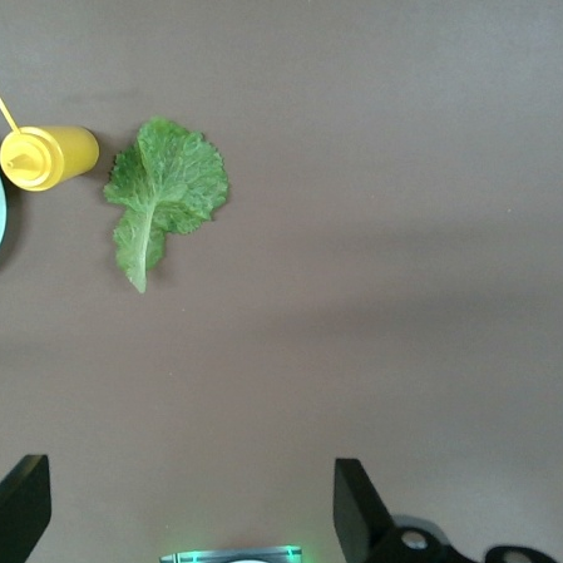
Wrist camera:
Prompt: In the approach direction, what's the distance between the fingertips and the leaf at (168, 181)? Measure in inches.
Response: 13.6

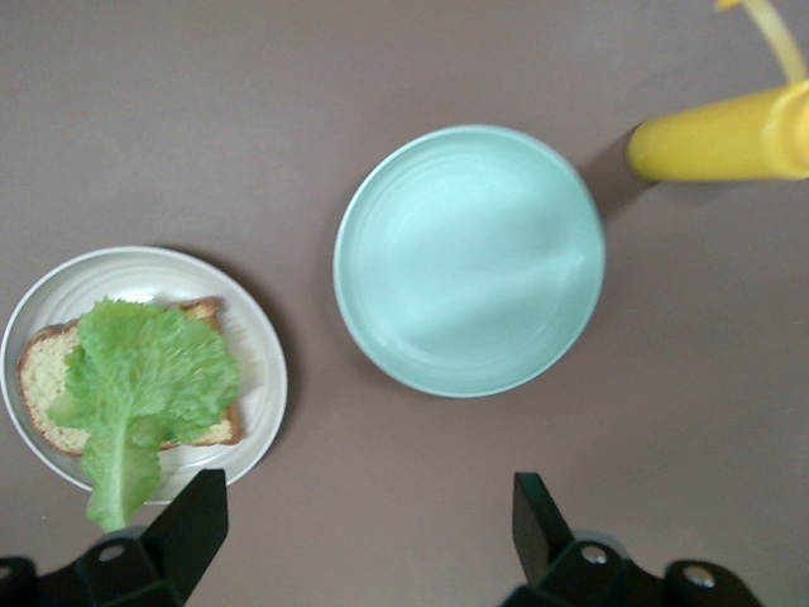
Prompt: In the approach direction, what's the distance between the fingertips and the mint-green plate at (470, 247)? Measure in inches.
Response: 8.8

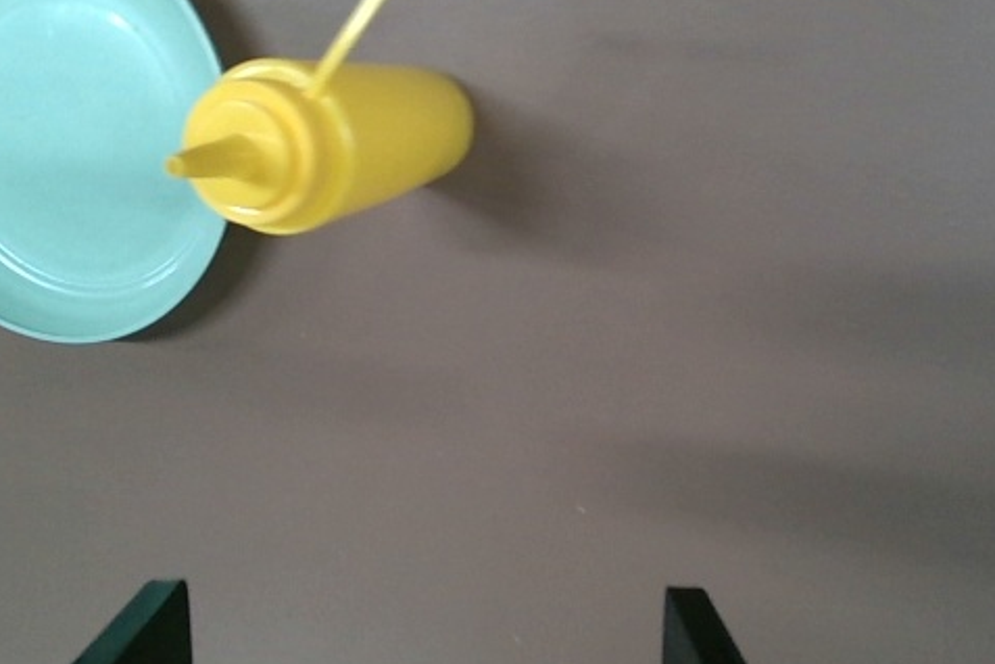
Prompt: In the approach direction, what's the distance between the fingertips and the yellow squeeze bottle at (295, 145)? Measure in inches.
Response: 2.3

